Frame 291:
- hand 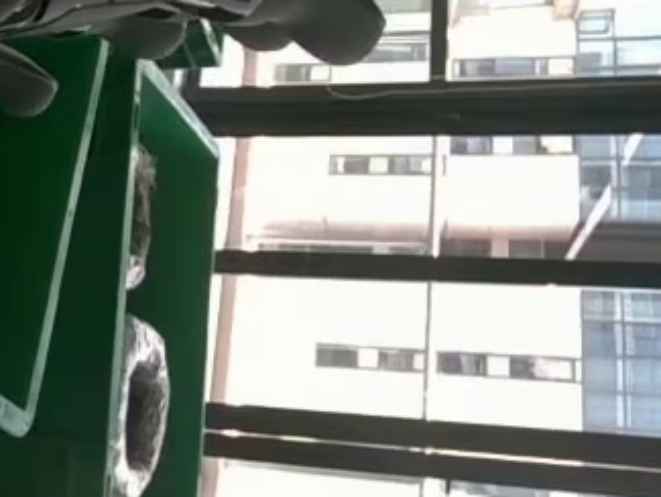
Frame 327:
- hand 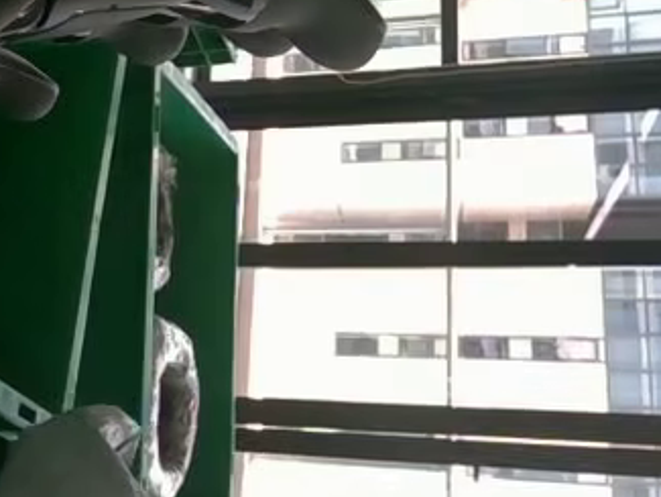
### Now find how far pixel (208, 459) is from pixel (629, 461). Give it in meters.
1.14 metres

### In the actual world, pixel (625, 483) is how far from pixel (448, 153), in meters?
0.69 metres

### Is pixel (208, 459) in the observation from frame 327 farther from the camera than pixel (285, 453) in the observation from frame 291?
no

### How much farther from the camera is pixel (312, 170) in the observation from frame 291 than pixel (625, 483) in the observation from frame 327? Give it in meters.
0.27 metres

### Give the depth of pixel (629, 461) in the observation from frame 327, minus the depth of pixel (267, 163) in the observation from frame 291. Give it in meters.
-0.28 metres

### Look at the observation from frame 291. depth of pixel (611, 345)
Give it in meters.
1.71 metres

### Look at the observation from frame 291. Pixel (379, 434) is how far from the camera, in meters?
1.72 metres

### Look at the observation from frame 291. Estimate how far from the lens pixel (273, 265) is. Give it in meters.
1.83 metres

